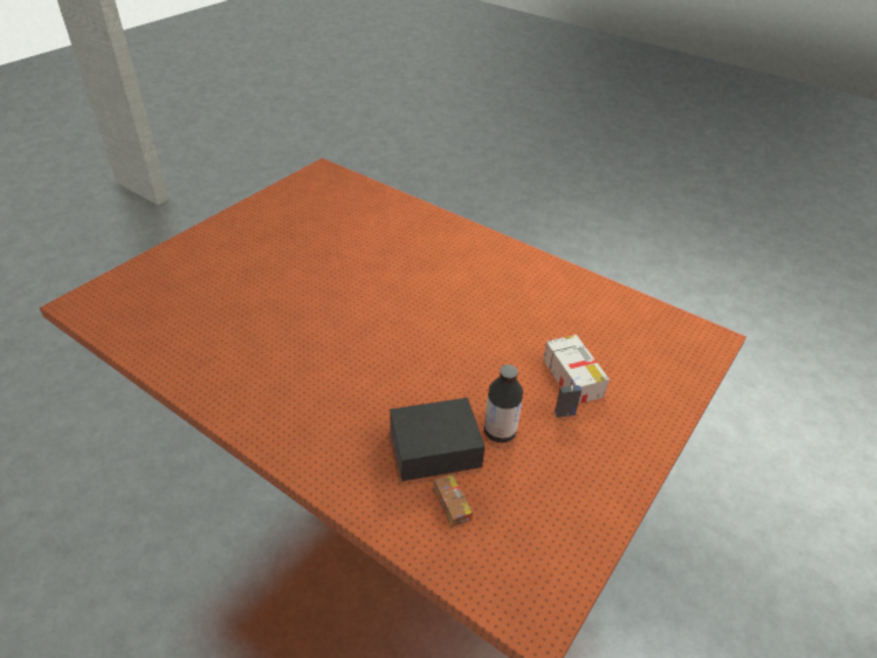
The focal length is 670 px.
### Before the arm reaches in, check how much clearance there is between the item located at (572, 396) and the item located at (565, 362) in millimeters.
11

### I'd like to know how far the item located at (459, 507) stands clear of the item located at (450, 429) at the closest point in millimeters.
17

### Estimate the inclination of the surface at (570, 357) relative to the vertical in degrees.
90

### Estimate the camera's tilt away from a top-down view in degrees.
48

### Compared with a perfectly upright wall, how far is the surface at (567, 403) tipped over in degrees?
0

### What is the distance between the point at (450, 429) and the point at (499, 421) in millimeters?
88

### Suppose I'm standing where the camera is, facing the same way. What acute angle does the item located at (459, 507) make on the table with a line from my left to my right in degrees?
68

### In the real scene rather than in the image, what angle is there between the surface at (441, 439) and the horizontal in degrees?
0

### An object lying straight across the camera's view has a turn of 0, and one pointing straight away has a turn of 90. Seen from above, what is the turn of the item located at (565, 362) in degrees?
70

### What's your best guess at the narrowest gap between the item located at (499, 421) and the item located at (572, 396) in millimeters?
81

